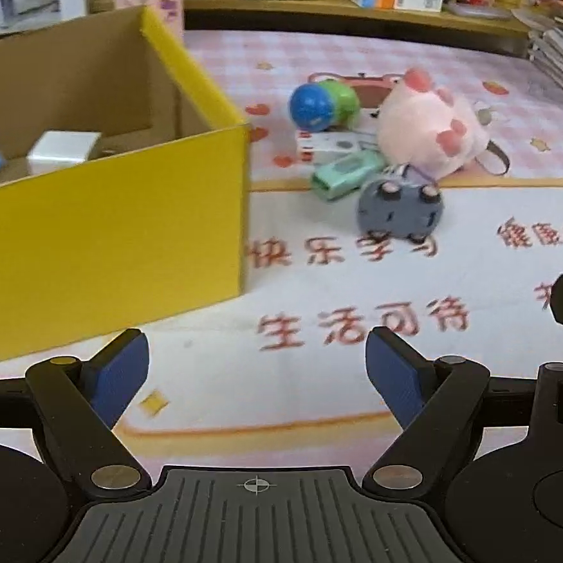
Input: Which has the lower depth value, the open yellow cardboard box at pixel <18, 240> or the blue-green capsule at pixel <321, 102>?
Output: the open yellow cardboard box
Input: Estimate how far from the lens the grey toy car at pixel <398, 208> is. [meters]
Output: Roughly 0.311 meters.
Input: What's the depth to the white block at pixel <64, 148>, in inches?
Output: That's 13.5 inches.
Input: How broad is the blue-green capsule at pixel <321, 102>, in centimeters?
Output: Best guess: 4.2 centimeters.
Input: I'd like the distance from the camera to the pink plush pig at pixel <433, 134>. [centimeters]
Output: I'd say 33.4 centimeters.
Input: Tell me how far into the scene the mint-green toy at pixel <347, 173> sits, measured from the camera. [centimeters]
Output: Looks like 35.4 centimeters.
